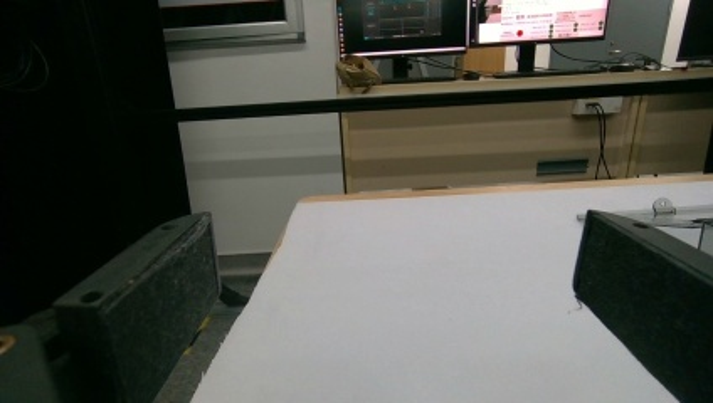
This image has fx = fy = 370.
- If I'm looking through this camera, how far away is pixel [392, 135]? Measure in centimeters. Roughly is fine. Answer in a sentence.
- Looking through the camera, pixel [392, 135] is about 139 cm away.
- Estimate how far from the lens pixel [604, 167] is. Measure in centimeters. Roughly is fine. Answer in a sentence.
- From where the picture was taken, pixel [604, 167] is about 145 cm away.
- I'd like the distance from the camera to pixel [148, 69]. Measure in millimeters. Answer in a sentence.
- The distance from the camera to pixel [148, 69] is 1072 mm.
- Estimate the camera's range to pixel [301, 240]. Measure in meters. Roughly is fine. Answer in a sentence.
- Looking through the camera, pixel [301, 240] is about 0.35 m away.
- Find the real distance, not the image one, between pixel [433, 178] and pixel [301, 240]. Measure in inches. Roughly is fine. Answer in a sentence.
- The distance of pixel [433, 178] from pixel [301, 240] is about 46 in.
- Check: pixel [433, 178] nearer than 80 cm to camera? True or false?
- false
